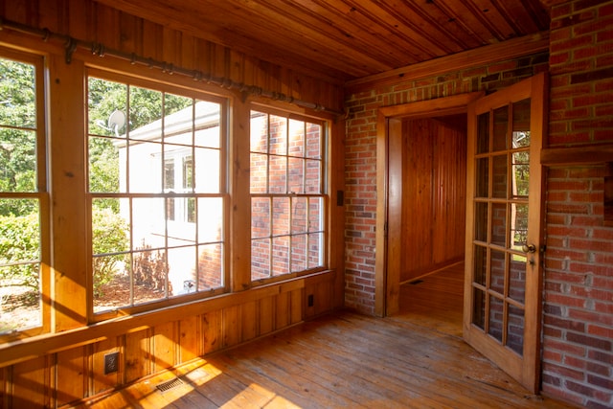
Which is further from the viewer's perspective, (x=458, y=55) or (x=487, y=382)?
(x=458, y=55)

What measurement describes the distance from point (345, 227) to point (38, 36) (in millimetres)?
3130

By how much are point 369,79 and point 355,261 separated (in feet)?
6.58

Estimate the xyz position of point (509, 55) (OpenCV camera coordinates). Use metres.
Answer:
(1.69, -1.24, 2.96)

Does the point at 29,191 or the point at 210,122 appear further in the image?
the point at 210,122

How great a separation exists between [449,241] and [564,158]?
4772 millimetres

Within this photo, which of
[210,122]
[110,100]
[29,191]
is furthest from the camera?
[210,122]

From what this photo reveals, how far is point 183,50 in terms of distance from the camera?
266 cm

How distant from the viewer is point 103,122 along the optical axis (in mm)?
2412

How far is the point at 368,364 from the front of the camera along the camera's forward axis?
279 centimetres

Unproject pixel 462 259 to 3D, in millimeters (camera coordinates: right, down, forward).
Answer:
(3099, 1087, 7094)

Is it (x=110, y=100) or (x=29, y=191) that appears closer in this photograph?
(x=29, y=191)

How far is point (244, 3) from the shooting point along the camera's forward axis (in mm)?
2359

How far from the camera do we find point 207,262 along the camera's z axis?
2939 millimetres

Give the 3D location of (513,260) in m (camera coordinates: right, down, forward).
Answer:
(1.54, 0.41, 2.65)

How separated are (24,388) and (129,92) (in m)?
1.92

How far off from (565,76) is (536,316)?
5.22 feet

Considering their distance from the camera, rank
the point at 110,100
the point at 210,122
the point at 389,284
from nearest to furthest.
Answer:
1. the point at 110,100
2. the point at 210,122
3. the point at 389,284

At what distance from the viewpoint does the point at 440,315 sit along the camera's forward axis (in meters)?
3.92

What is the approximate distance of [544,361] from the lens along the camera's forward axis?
2.39m

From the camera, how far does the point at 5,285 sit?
204 cm

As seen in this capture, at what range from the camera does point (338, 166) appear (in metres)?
4.03

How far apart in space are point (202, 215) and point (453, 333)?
8.46 ft
